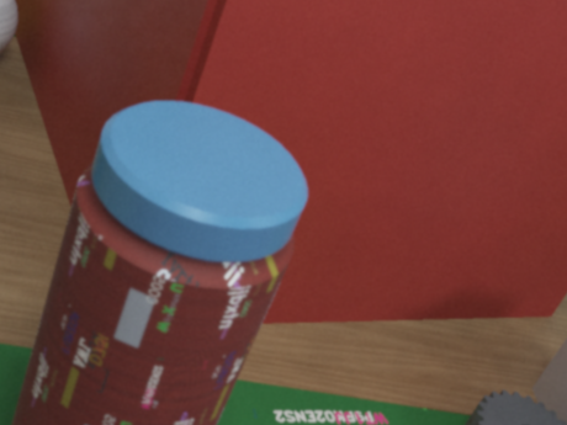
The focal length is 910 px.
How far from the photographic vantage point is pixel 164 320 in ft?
0.78

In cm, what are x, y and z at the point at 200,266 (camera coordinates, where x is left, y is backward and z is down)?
(2.1, -23.4, 1.4)

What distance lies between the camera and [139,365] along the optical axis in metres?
0.25

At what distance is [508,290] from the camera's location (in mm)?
497

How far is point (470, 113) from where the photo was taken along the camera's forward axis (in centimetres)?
39.8

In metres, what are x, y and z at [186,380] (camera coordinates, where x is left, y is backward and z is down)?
(0.027, -0.254, 0.047)

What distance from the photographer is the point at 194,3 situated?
33.4 cm

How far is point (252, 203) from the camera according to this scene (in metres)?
0.23

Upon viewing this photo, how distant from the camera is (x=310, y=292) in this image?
0.43 m

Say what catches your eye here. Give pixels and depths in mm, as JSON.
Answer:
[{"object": "jar", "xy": [146, 329], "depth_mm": 241}]

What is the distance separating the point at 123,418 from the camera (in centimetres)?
25.9
